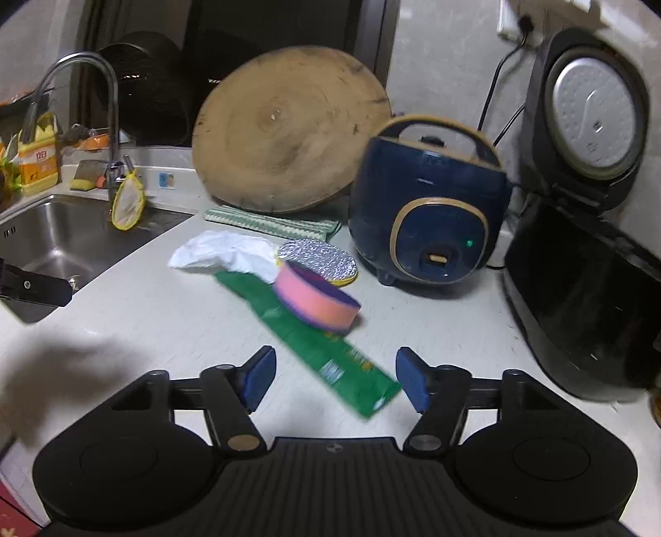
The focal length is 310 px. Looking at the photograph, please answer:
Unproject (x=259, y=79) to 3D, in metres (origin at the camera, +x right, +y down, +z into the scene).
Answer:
(-0.145, -0.378, 0.478)

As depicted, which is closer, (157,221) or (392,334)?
(392,334)

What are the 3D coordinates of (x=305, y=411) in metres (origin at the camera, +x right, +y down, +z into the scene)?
(-0.024, 0.102, 0.225)

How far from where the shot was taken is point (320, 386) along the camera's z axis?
24.9cm

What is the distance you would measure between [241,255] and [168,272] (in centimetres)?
10.3

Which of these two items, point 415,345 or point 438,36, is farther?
point 438,36

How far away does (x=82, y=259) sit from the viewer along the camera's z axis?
628 mm

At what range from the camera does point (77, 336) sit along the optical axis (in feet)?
0.758

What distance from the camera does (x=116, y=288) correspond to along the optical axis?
31.1 cm

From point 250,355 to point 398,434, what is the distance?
0.146 metres

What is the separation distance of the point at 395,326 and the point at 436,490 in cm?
29.7

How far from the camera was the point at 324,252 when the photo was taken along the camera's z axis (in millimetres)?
429

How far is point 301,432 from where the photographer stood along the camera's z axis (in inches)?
8.16

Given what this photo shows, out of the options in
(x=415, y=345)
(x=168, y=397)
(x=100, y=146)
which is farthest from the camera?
(x=100, y=146)

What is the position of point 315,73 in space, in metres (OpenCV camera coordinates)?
(-0.037, -0.362, 0.451)

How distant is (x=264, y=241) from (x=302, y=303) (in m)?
0.199

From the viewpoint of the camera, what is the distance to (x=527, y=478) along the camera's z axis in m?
0.040

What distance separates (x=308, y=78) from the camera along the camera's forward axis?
0.456 meters

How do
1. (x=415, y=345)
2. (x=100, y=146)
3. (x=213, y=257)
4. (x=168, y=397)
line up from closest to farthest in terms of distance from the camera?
(x=168, y=397) → (x=415, y=345) → (x=213, y=257) → (x=100, y=146)

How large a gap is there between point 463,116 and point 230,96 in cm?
44.1

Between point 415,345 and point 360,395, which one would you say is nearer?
point 360,395

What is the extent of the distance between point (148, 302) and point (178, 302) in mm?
38

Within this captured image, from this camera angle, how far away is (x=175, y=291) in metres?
0.328
